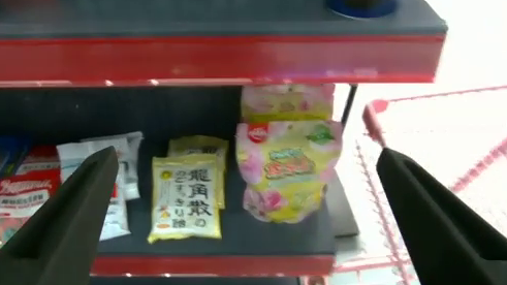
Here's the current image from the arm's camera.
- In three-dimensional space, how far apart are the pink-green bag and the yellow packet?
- 8.2 inches.
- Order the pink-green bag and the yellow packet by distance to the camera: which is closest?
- The pink-green bag.
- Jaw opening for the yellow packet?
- 4.6 inches.
